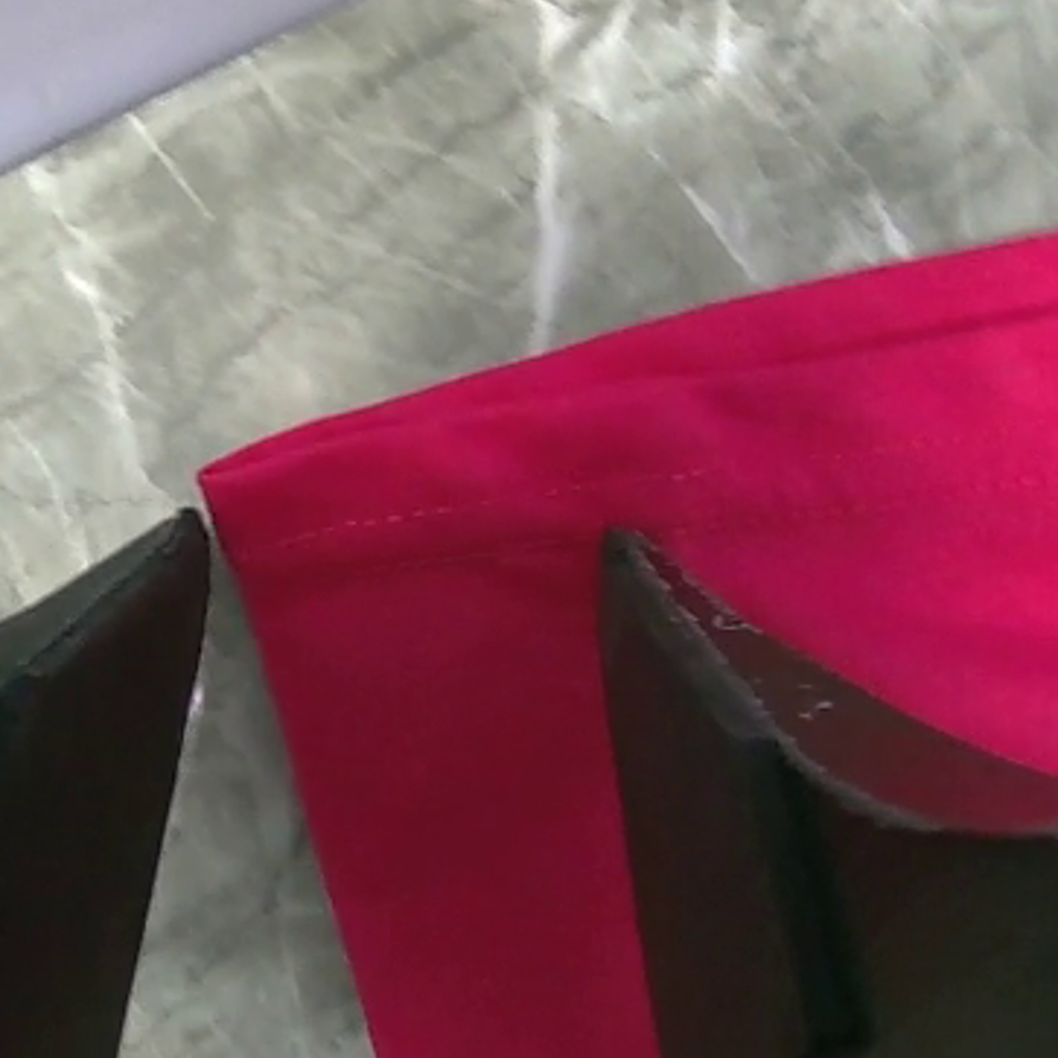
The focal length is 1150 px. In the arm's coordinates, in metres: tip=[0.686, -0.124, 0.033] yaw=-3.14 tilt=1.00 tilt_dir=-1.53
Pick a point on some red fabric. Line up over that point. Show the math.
Red fabric: pixel (1047, 488)
Spot straight below the gripper: (402, 551)
Error right in the image ~ 0.084 m
Error up in the image ~ 0.010 m
Image right, in the arm's axes = (cos(yaw), sin(yaw)) = (cos(-3.14), sin(-3.14)) = (-1.000, -0.002)
Image up, in the arm's axes = (-sin(yaw), cos(yaw)) = (0.002, -1.000)
Move = error right * image right + error up * image up = 0.084 * (-1.000, -0.002) + 0.010 * (0.002, -1.000) = (-0.084, -0.010) m
Goal = tip + move = (0.686, -0.124) + (-0.084, -0.010) = (0.602, -0.134) m
Length of the move = sqrt((-0.084)**2 + (-0.010)**2) = 0.085 m
Lined up before the move (within 0.02 m)? 0.085 >= 0.02, so no
